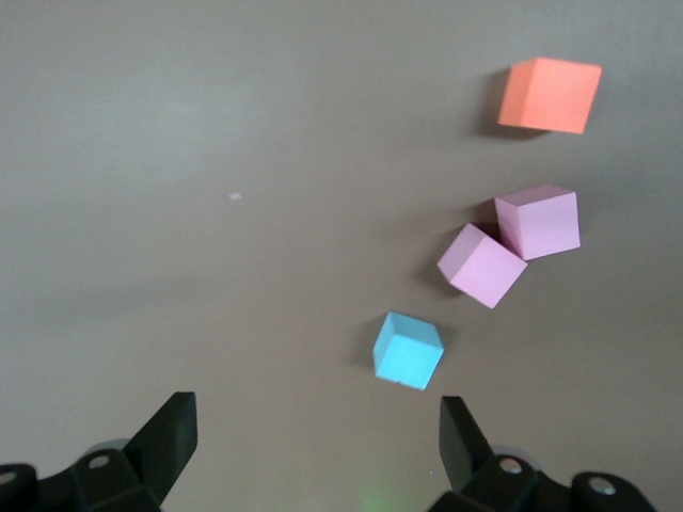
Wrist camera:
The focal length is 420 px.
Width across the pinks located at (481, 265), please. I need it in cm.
That'd be about 8.3cm.
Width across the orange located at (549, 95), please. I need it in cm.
That'd be about 8.4cm.
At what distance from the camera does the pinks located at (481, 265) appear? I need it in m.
0.438m.
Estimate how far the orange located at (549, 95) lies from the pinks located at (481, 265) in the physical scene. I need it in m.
Approximately 0.175m.
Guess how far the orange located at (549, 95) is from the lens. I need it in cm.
Close to 38.7cm.
